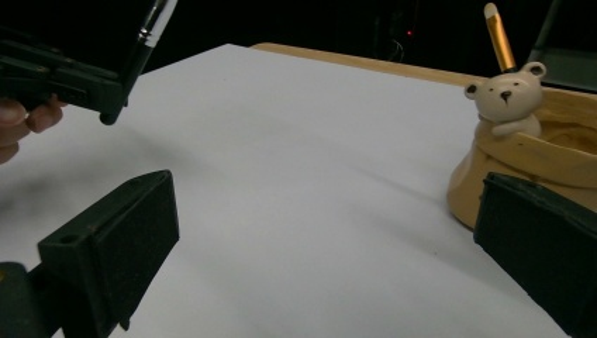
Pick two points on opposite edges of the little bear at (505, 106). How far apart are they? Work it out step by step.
Physical size ≈ 3.1 cm
Edges: (505, 73), (505, 135)
Size in the image = 135 - 73 = 62 px
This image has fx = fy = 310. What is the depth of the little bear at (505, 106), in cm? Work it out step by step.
Depth = focal length × physical size / size in the image = 310 × 3.1 / 62 = 15.5 cm
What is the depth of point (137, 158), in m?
0.319
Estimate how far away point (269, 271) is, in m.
0.195
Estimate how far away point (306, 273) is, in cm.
19.1
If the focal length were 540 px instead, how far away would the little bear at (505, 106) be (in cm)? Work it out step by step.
Depth = focal length × physical size / size in the image = 540 × 3.1 / 62 = 27.0 cm
